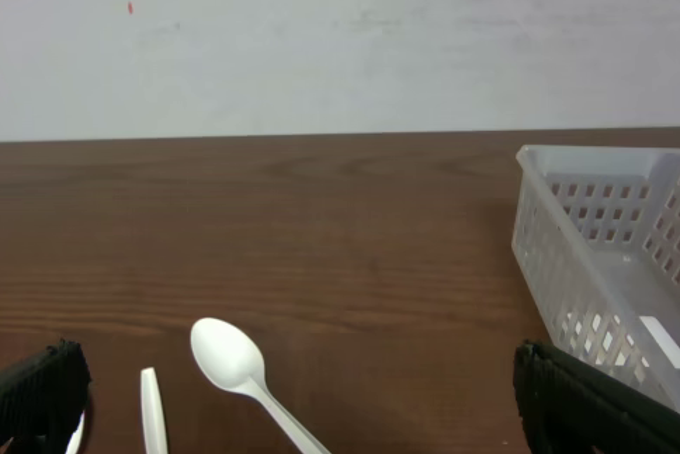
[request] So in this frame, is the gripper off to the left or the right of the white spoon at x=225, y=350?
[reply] right
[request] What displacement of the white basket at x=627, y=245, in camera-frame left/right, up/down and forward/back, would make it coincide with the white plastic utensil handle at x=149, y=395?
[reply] 0.356 m to the left, 0.084 m down, 0.088 m back
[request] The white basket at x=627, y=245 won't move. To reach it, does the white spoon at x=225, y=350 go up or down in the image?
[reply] up
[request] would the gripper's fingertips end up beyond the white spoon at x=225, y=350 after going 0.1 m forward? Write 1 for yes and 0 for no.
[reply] 0
